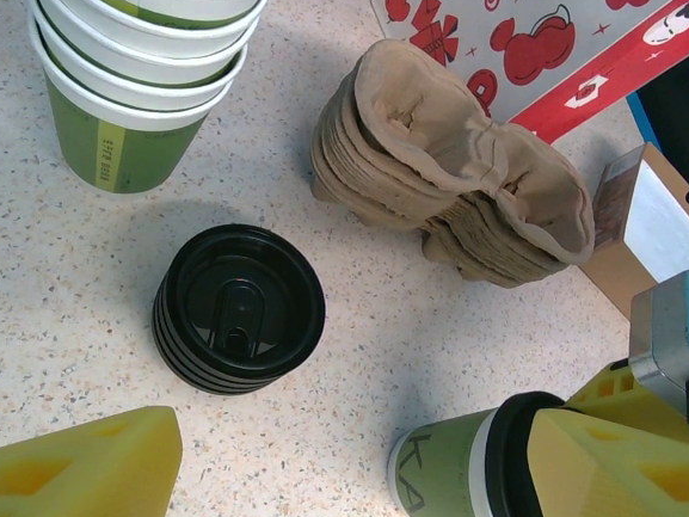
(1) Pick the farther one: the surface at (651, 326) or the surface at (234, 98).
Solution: surface at (234, 98)
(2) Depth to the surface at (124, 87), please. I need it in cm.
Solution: 18.5
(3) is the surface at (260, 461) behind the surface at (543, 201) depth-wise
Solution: no
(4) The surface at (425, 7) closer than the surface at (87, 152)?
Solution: no
